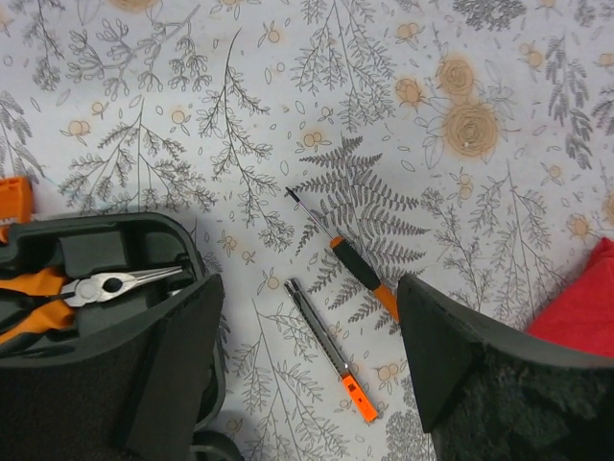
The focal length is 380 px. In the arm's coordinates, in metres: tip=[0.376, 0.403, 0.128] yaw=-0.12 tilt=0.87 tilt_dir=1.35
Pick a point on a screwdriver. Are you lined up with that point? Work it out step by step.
Screwdriver: at (342, 249)
Going straight down, the gripper lands at: (291, 258)
Gap right in the picture ≈ 0.035 m
Gap up in the picture ≈ 0.007 m
Picture right, in the arm's axes = (cos(yaw), sin(yaw)) = (cos(-0.12), sin(-0.12)) = (0.993, -0.120)
Picture up, in the arm's axes = (-sin(yaw), cos(yaw)) = (0.120, 0.993)
Move = gap right × picture right + gap up × picture up = 0.035 × (0.993, -0.120) + 0.007 × (0.120, 0.993) = (0.036, 0.003) m
New position = tip + move = (0.376, 0.403) + (0.036, 0.003) = (0.412, 0.406) m
Distance to move = √(0.036² + 0.003²) = 0.036 m
Lined up (within 0.02 m)? 0.036 ≥ 0.02, so no
